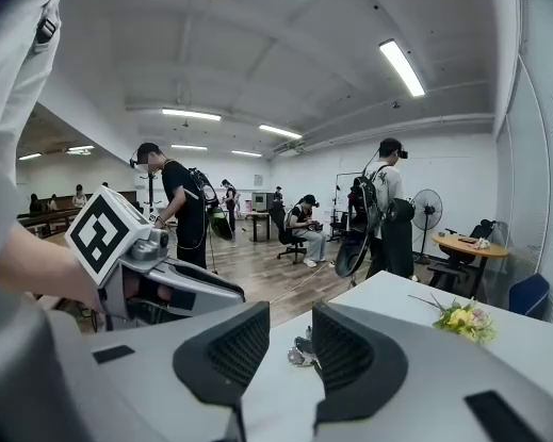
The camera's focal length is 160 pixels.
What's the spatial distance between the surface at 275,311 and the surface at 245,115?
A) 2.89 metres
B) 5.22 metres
B)

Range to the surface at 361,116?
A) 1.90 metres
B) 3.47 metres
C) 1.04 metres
B)

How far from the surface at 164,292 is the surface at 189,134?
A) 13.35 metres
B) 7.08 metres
B)

